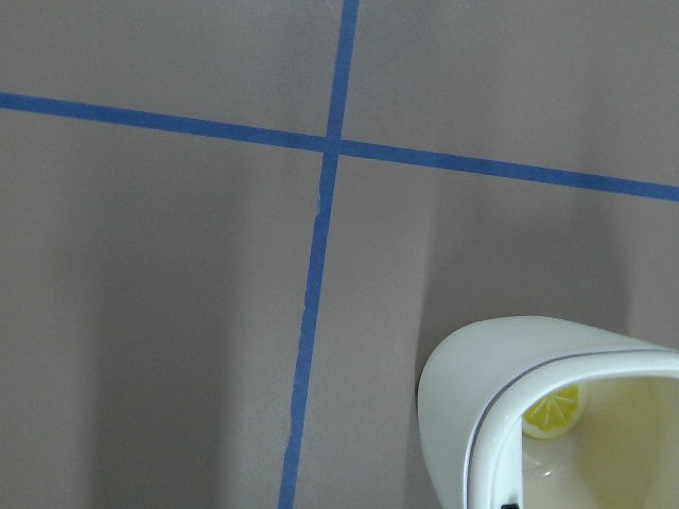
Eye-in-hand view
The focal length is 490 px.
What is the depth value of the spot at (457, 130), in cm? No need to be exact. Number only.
33
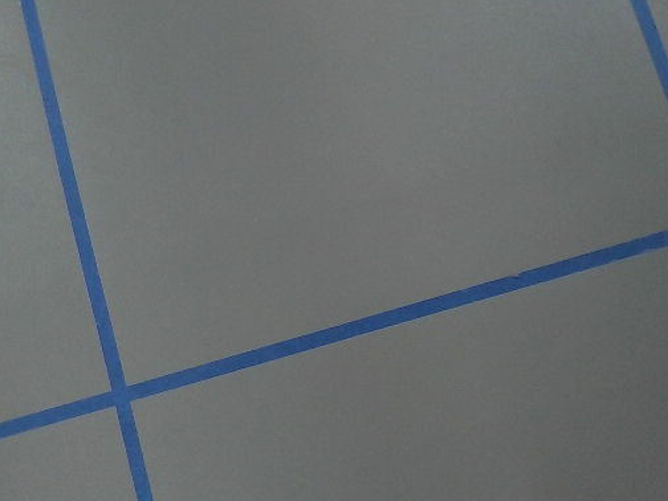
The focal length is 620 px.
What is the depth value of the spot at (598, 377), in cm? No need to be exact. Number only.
38
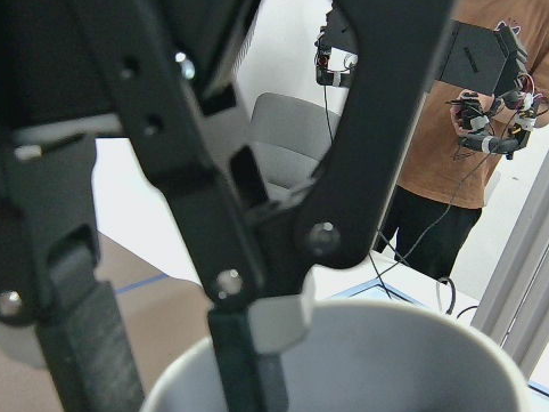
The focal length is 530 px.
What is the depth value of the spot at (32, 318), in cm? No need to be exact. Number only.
11
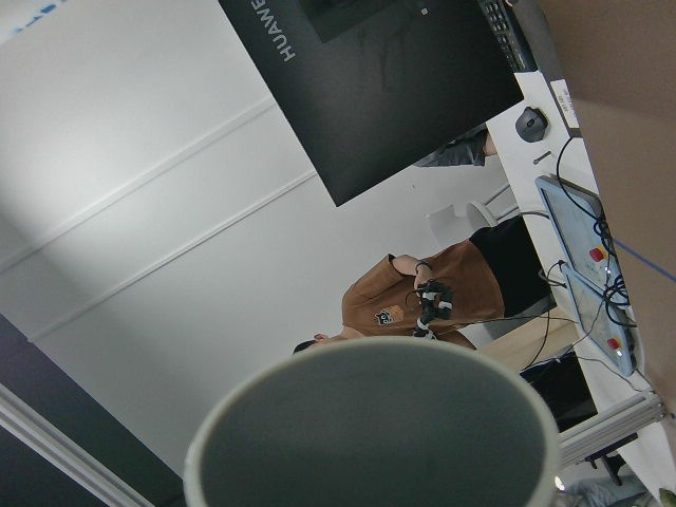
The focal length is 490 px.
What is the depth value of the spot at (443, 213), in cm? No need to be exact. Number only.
248
